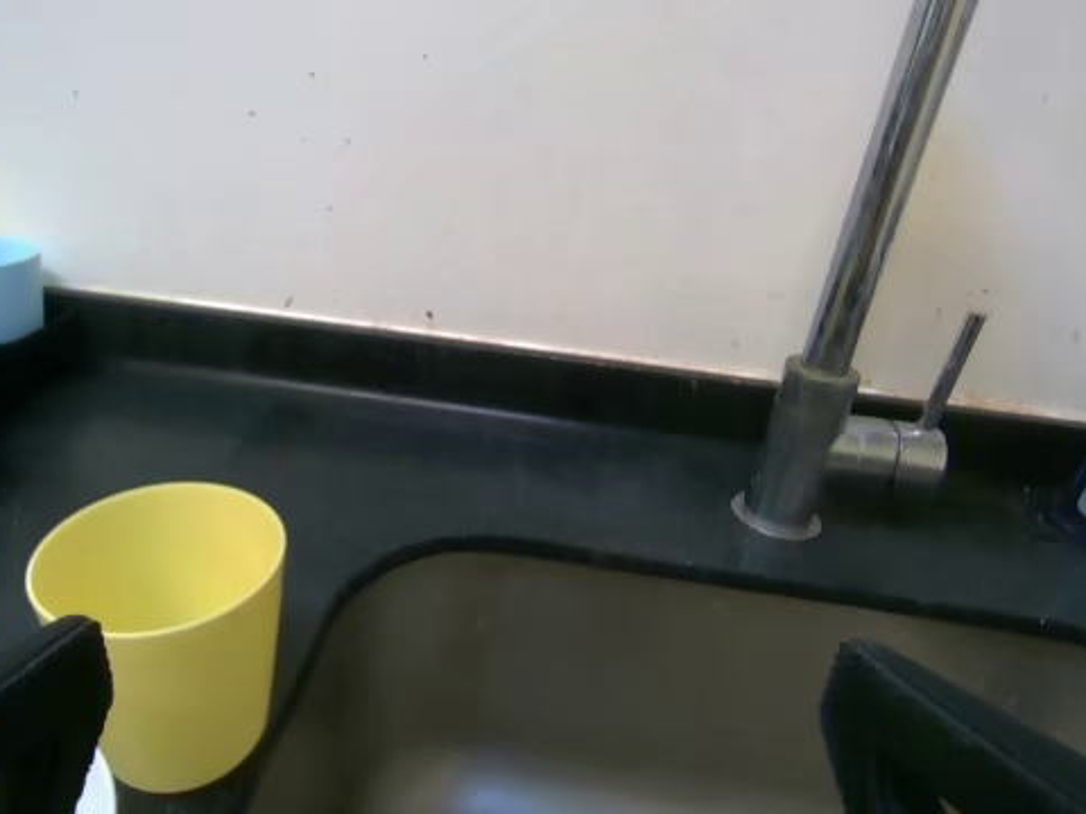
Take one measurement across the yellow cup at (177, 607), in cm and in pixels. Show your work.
Physical span ≈ 10.0 cm
Opposite edges: (123, 494), (248, 753)
Span in the image = √((248 − 123)² + (753 − 494)²) = 288 px
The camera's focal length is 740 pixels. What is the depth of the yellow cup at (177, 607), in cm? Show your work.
Depth = focal length × physical span ÷ span in the image = 740 × 10.0 ÷ 288 = 25.7 cm
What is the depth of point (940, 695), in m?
0.077
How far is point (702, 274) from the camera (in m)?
0.463
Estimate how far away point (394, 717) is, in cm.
29.0
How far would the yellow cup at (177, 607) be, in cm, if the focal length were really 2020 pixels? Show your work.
Depth = focal length × physical span ÷ span in the image = 2020 × 10.0 ÷ 288 = 70.1 cm
